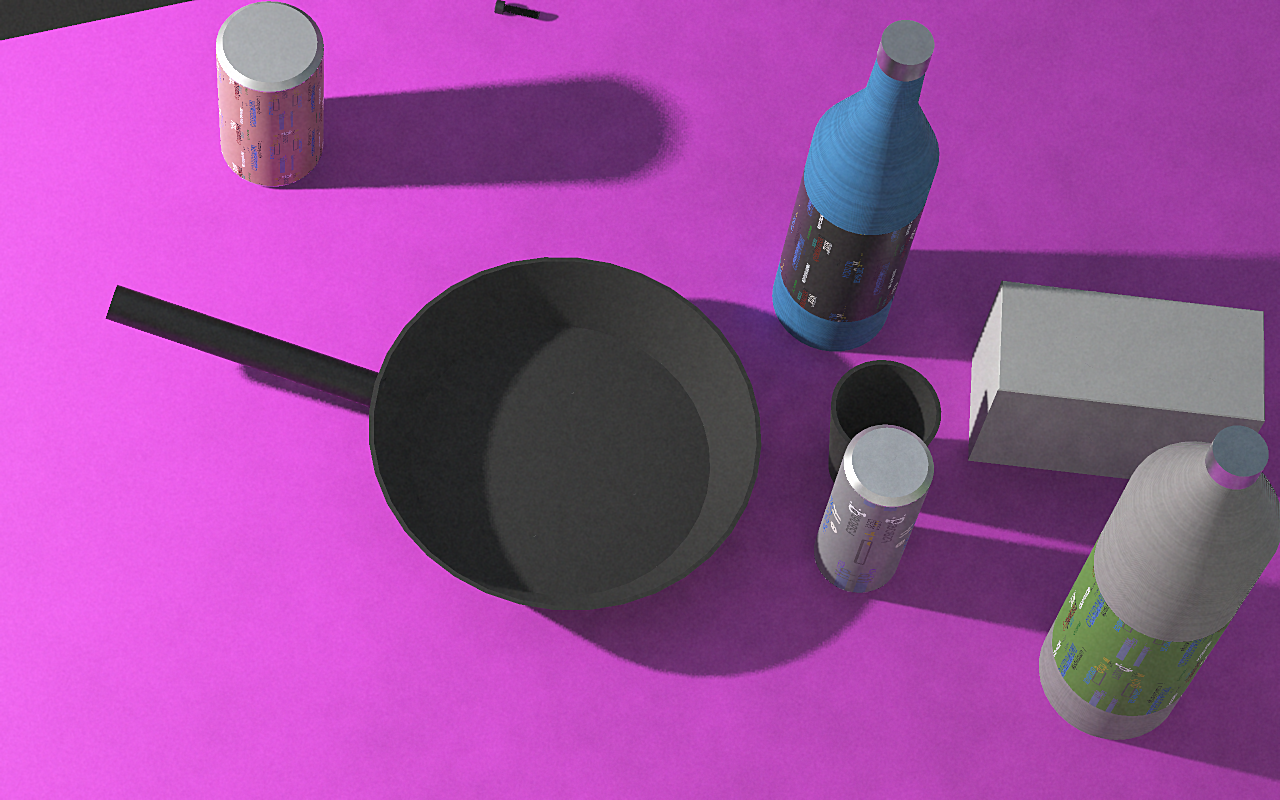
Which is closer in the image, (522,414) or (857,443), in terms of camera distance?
(857,443)

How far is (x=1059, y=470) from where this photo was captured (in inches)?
79.15

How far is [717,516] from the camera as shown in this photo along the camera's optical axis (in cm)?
194.8

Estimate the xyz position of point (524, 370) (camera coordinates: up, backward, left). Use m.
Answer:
(0.019, -2.005, 0.073)

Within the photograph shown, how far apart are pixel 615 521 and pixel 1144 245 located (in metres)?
0.41

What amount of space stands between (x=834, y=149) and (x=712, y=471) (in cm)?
23.5

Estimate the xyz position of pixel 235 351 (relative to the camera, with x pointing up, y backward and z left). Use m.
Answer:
(0.029, -1.934, 0.245)

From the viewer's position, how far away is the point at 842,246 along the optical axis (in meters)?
1.92

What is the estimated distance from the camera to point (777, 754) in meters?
1.91

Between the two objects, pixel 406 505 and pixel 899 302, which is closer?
pixel 406 505

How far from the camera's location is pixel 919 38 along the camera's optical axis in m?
1.79

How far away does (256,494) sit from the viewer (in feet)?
6.41

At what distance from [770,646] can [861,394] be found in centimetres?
16.6

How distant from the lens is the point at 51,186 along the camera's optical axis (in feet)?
6.69

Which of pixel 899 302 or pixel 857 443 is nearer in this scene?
pixel 857 443

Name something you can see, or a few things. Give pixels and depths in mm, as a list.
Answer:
- can [873, 508]: 1851 mm

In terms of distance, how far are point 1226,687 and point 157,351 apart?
2.274 ft

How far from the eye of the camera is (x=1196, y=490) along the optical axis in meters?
1.70
